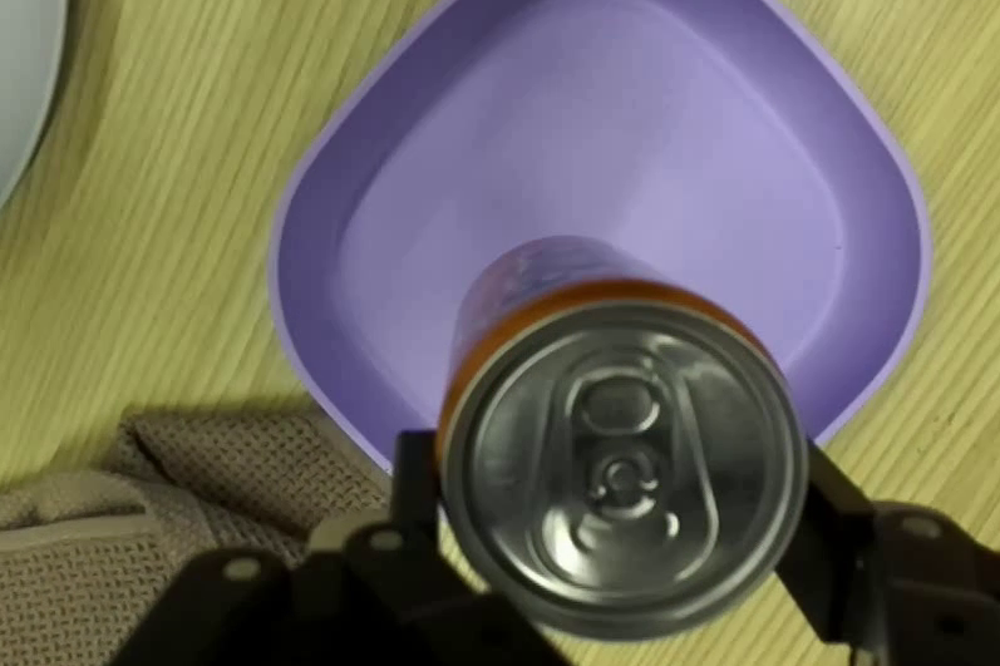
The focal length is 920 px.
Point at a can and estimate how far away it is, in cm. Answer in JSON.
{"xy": [625, 444], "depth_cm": 14.4}
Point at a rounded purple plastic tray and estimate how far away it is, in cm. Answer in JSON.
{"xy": [607, 103], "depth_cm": 30.2}
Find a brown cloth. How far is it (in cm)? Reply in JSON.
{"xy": [28, 570], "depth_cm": 32.6}
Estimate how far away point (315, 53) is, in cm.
29.9
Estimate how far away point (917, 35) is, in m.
0.30
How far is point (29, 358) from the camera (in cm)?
32.7
